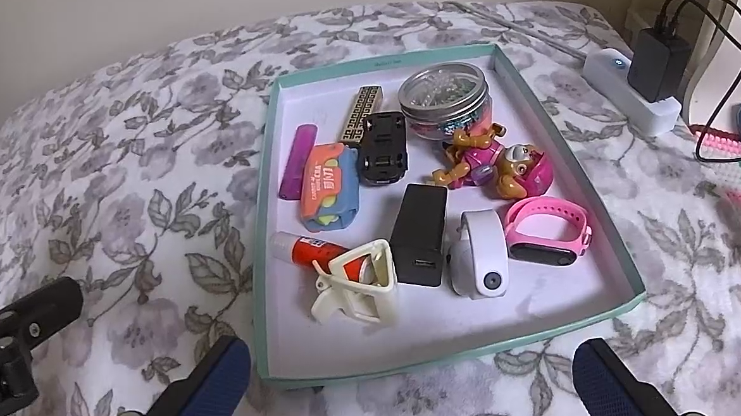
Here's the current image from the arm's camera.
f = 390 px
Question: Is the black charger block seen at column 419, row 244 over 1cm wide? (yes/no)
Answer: yes

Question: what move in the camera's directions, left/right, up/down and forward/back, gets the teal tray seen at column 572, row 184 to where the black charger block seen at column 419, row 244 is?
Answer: left 11.7cm, down 4.1cm, back 5.9cm

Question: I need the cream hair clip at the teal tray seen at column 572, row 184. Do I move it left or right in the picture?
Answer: right

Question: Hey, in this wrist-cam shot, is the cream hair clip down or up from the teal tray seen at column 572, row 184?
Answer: down

